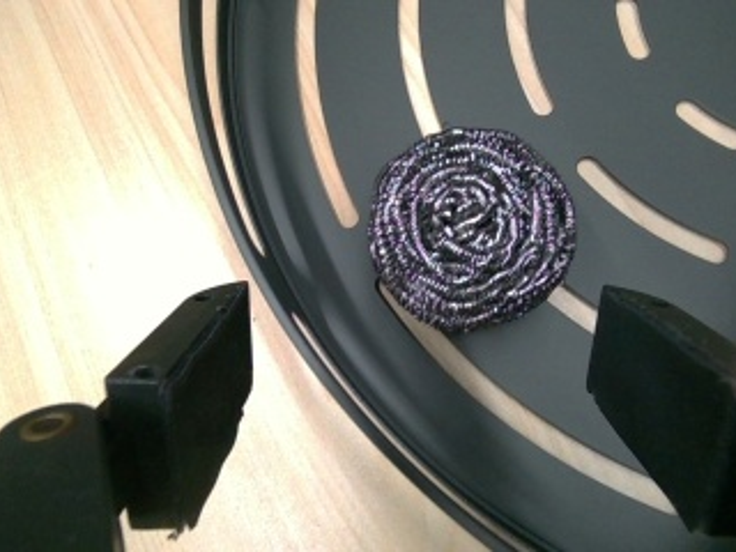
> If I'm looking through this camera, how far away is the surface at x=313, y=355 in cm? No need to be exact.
17 cm
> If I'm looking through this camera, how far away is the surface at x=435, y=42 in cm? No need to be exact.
19 cm
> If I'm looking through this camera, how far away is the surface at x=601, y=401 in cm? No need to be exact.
10 cm
